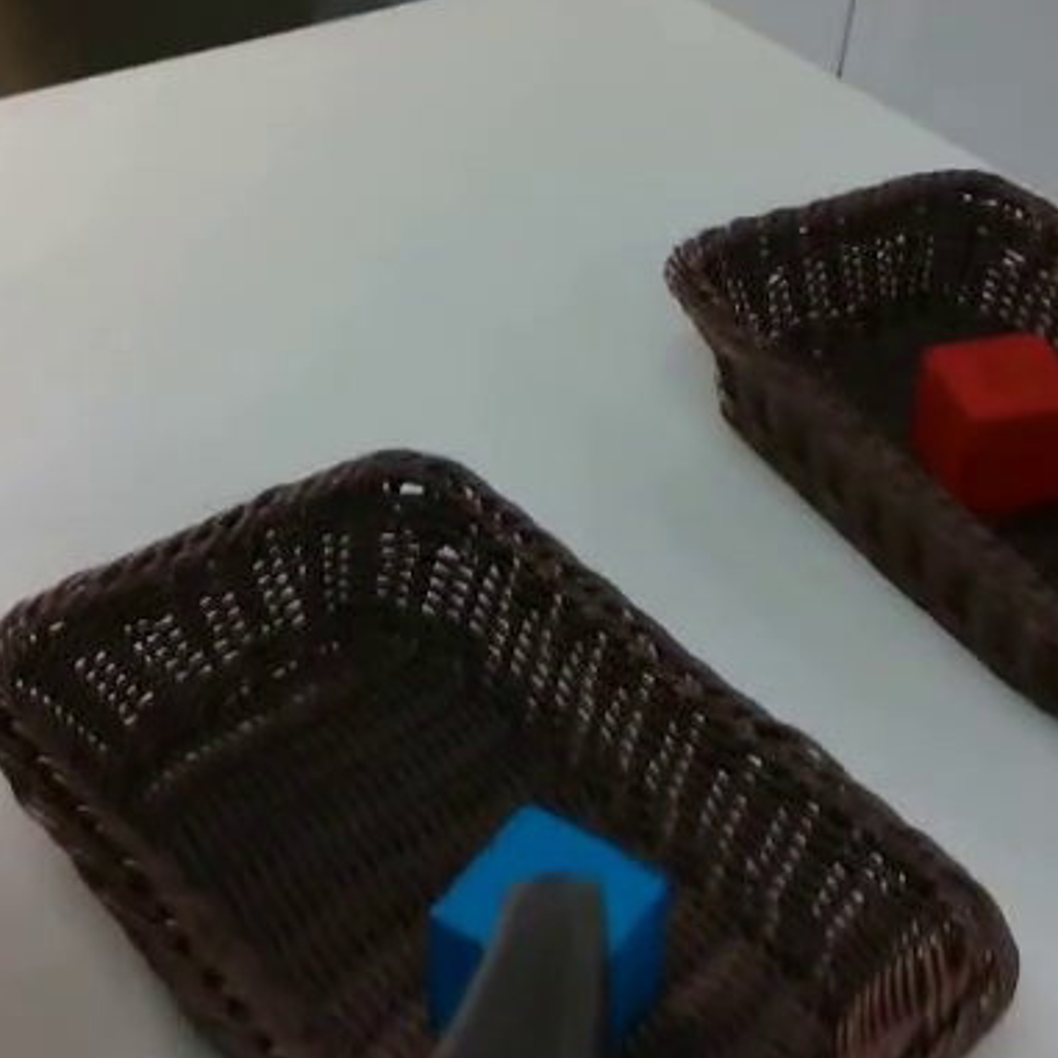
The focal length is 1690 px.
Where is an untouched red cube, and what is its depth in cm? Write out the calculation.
Pixel: (1006, 415)
Endpoints: (1003, 337), (1003, 515)
Size in the image = 515 − 337 = 178 px
Real size ≈ 7.0 cm
Depth = focal length × real size / size in the image = 1690 × 7.0 / 178 = 66.5 cm
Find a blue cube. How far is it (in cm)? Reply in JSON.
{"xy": [537, 845], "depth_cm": 47.4}
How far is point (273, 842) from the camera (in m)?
0.535
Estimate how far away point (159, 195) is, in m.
0.858
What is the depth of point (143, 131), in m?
0.908
